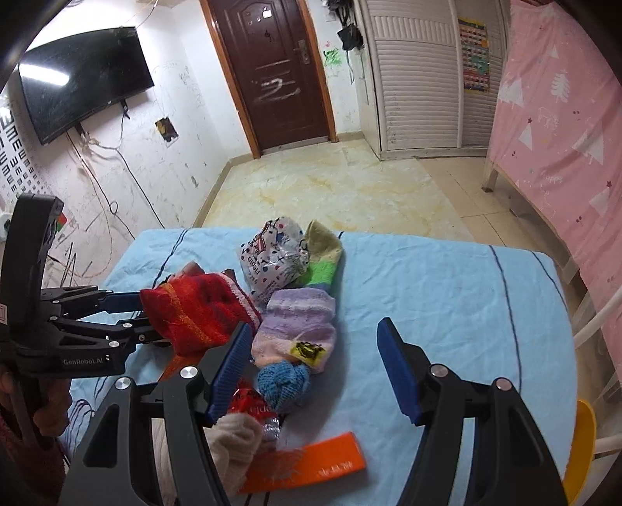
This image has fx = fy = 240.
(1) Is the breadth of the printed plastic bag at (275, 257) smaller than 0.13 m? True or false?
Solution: true
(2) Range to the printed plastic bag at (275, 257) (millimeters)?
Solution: I'd estimate 189 mm.
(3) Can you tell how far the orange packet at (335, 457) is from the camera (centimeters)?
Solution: Approximately 9.6 cm.
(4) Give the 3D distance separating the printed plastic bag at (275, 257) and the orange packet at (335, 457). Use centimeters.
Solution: Looks like 14.8 cm.
